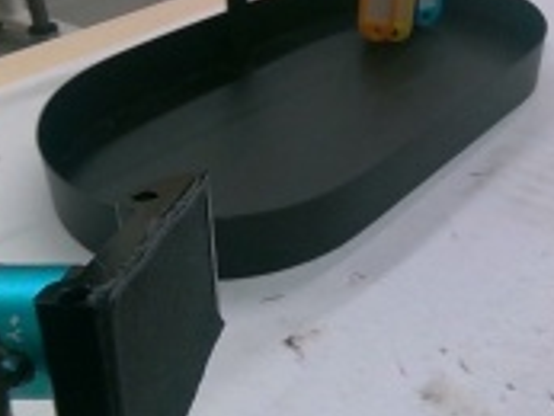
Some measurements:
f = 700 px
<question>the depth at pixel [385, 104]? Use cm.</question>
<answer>Seen from the camera, pixel [385, 104] lies at a depth of 36.4 cm.</answer>
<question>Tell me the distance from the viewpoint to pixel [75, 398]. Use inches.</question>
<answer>In camera coordinates, pixel [75, 398] has a depth of 2.9 in.</answer>
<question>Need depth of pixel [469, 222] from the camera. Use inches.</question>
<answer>The camera is separated from pixel [469, 222] by 11.2 in.</answer>
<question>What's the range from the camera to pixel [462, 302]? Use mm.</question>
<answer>The range from the camera to pixel [462, 302] is 248 mm.</answer>
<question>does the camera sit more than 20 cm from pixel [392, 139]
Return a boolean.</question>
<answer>true</answer>
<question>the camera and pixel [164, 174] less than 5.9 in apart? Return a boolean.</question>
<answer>false</answer>
